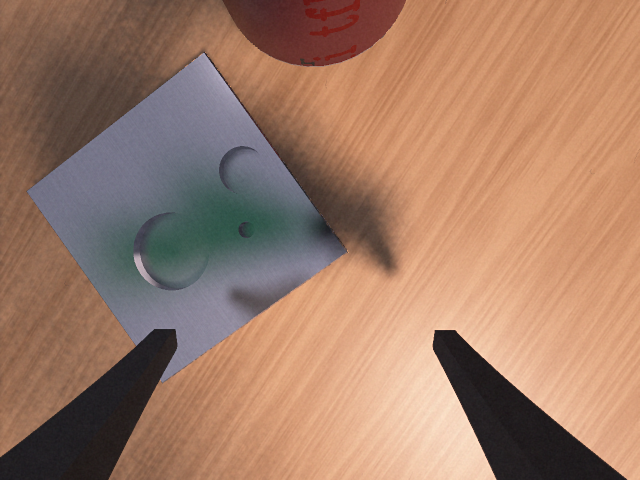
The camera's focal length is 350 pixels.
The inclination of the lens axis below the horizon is 86 degrees.
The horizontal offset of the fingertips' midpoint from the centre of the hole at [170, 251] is 6.1 cm.
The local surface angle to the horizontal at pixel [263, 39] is 90 degrees.
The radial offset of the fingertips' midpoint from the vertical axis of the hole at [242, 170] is 6.2 cm.
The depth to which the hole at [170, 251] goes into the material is 0.5 cm.
